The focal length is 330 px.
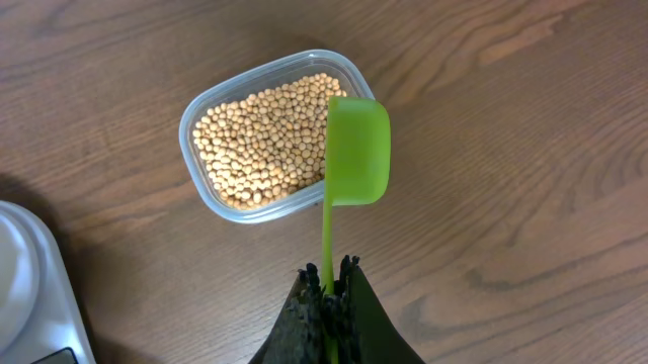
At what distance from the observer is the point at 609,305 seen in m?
0.32

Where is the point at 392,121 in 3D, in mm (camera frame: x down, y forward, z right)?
(-61, 345, 75)

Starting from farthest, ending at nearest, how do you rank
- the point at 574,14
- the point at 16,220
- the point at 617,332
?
1. the point at 574,14
2. the point at 617,332
3. the point at 16,220

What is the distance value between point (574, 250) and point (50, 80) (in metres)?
0.57

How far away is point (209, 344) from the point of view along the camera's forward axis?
30.0 cm

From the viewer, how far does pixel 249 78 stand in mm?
275

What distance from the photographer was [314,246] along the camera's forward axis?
0.32m

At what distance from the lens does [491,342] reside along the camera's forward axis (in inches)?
12.11

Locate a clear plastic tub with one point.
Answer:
[253, 213]

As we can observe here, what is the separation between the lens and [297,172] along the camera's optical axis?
27.6 cm

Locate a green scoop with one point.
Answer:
(356, 152)

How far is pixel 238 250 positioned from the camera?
12.45 inches

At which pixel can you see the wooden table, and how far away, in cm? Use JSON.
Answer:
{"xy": [506, 82], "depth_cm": 35.8}

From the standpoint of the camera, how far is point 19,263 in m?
0.27

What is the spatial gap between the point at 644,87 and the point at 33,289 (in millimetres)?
636

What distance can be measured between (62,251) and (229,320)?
0.17 meters

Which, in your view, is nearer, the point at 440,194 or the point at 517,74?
the point at 440,194

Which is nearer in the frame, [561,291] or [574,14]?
[561,291]

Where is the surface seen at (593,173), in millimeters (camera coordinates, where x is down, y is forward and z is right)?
(-7, 341, 286)

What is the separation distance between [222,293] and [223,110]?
169 mm
